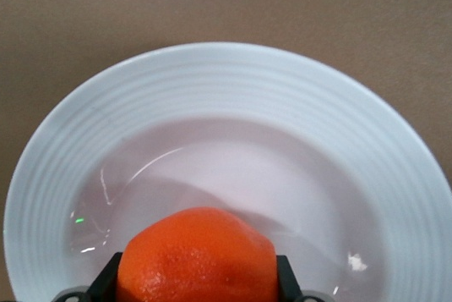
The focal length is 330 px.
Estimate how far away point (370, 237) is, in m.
0.163
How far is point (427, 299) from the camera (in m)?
0.150
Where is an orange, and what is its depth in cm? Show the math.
Pixel: (197, 293)
Edges: (117, 281), (276, 281)
Apparent size = 276 - 117 = 159 px
Physical size ~ 6.2 cm
Distance = focal length * physical size / apparent size = 330 * 6.2 / 159 = 12.9 cm
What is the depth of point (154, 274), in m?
0.120
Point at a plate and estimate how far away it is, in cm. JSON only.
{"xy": [255, 131], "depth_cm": 15.8}
